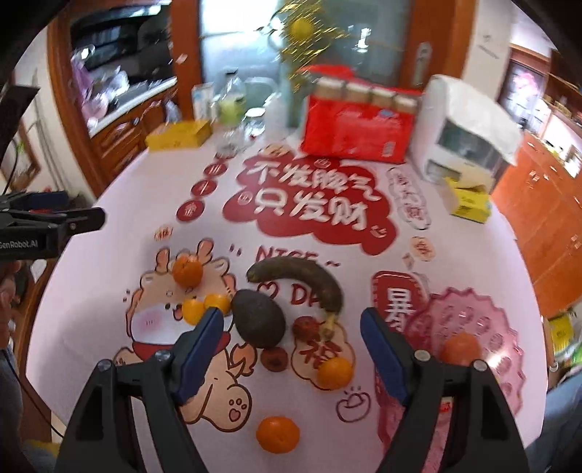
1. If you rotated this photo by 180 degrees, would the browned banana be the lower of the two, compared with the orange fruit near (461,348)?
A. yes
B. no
A
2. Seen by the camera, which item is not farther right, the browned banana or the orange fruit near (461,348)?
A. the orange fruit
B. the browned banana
B
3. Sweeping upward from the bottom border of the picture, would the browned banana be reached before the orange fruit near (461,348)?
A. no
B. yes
A
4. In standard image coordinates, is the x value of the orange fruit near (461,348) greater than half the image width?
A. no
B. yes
B
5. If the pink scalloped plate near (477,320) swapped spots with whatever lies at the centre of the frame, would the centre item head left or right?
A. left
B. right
B
